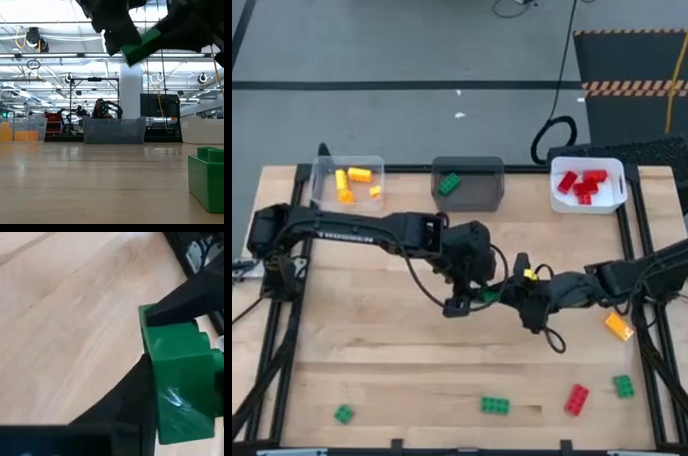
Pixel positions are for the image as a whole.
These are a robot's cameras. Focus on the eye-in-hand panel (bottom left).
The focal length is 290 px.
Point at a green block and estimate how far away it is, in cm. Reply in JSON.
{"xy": [178, 381], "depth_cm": 8.9}
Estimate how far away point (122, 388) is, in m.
0.076
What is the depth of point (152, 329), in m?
0.109
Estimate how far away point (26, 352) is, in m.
0.251
